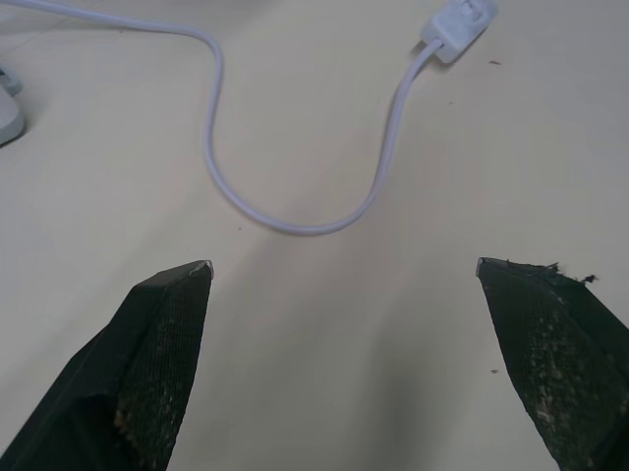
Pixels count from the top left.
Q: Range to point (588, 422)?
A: approximately 6.3 cm
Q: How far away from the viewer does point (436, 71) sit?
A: approximately 21.7 cm
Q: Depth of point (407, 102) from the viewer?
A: approximately 20.8 cm
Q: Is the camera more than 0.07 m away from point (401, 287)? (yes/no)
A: yes
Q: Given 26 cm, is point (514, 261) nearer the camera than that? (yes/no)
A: yes
